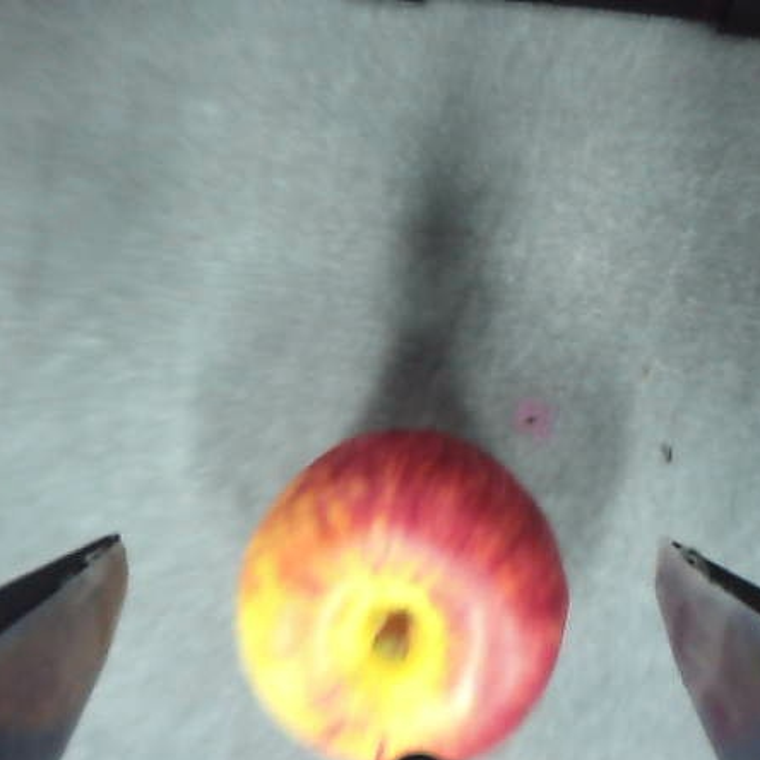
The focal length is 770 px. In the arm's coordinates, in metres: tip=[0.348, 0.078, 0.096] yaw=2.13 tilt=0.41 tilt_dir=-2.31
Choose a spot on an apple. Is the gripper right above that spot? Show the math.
Apple: at (399, 599)
Where the gripper would land: (417, 542)
Offset right in the picture ≈ -0.004 m
Offset up in the picture ≈ -0.012 m
Picture right, in the arm's axes = (cos(yaw), sin(yaw)) = (cos(2.13), sin(2.13)) = (-0.531, 0.848)
Picture up, in the arm's axes = (-sin(yaw), cos(yaw)) = (-0.848, -0.531)
Move = offset right · picture right + offset up · picture up = -0.004 · (-0.531, 0.848) + (-0.012) · (-0.848, -0.531) = (0.012, 0.003) m
Goal = tip + move = (0.348, 0.078) + (0.012, 0.003) = (0.360, 0.081) m
Distance to move = √(0.012² + 0.003²) = 0.012 m
Lined up (within 0.02 m)? 0.012 < 0.02, so yes
